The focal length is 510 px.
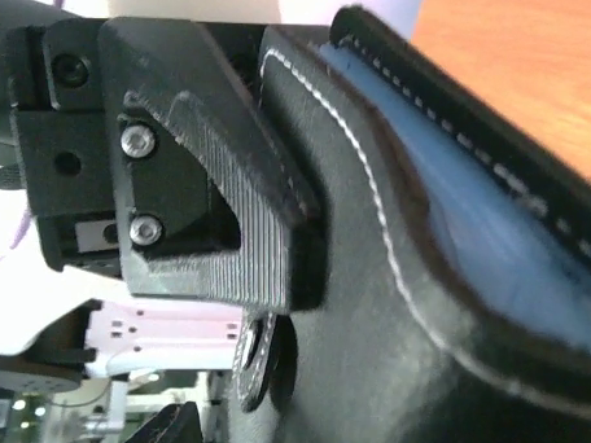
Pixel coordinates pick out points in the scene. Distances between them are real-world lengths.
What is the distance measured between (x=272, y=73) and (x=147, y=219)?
0.177ft

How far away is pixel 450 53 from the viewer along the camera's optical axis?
585 mm

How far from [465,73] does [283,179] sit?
536 mm

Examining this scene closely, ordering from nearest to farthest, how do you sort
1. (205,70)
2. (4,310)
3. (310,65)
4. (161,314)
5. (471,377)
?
(471,377), (310,65), (205,70), (4,310), (161,314)

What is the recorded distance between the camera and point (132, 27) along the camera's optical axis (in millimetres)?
111

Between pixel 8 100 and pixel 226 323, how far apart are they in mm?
341

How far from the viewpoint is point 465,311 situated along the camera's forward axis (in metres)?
0.04

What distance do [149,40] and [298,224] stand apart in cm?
6.1

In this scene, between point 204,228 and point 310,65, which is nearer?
point 310,65

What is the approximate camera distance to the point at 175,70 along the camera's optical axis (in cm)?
9.7

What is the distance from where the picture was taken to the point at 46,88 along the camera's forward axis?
12.6cm

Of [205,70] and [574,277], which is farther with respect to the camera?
[205,70]

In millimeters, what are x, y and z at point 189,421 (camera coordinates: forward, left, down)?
(90, 19, 36)

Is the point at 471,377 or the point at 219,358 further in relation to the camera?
the point at 219,358

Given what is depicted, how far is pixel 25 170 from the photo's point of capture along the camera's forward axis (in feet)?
0.43

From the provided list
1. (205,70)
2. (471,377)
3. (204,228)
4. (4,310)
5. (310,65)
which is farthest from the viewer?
(4,310)

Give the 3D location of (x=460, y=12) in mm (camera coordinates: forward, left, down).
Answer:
(576, -186, -235)

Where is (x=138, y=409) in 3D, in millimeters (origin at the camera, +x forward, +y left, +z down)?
(1427, 446, 535)

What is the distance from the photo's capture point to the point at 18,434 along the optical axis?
2.870 feet

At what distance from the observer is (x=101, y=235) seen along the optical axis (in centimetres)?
14.4

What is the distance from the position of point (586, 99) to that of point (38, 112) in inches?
15.95

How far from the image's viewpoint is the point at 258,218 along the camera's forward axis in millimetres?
75

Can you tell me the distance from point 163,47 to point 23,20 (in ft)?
0.36
